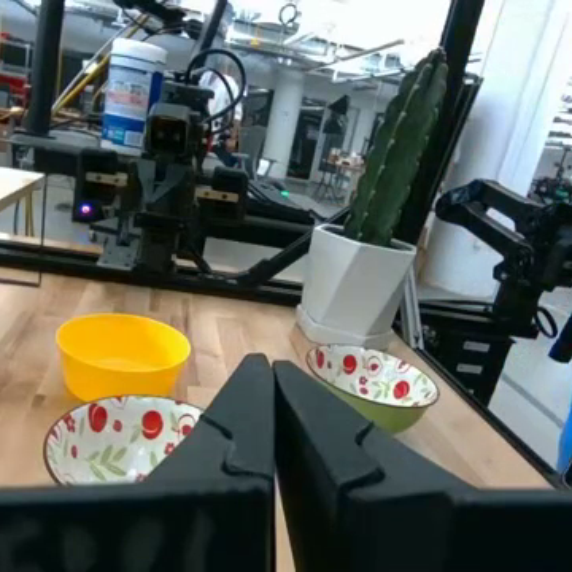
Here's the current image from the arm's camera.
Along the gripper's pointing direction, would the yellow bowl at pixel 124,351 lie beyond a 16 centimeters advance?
yes
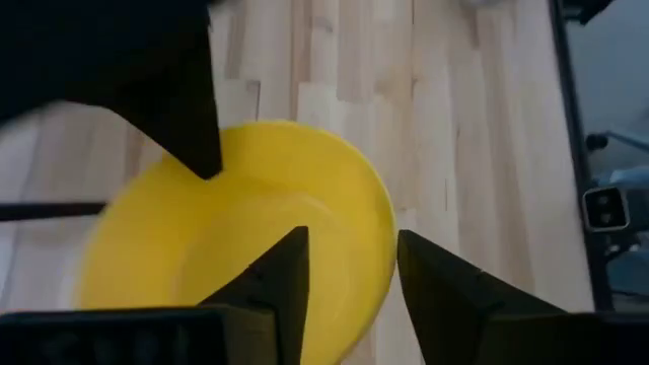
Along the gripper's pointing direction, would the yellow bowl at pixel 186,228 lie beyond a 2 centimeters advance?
yes
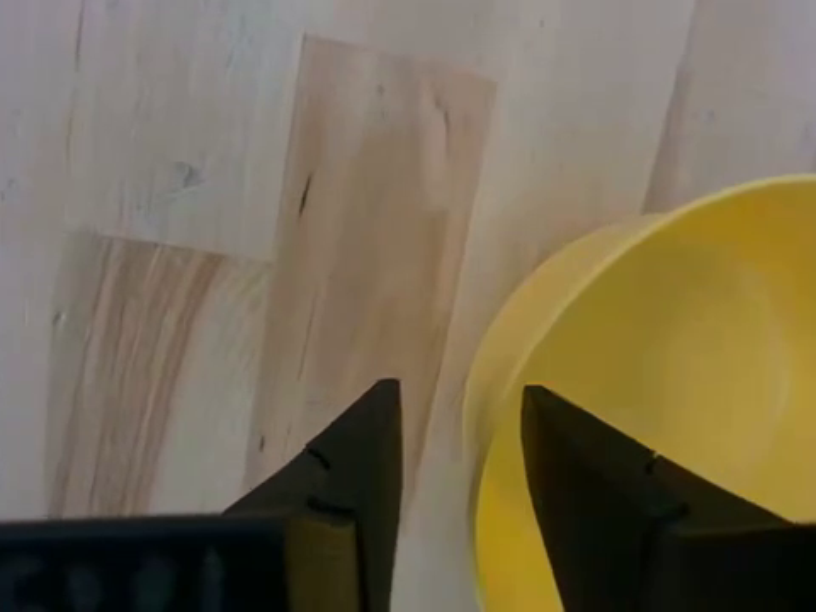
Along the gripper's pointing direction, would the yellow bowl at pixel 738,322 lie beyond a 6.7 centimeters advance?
no
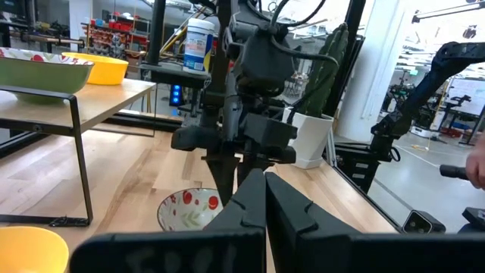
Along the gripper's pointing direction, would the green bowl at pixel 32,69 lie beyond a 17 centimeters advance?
yes
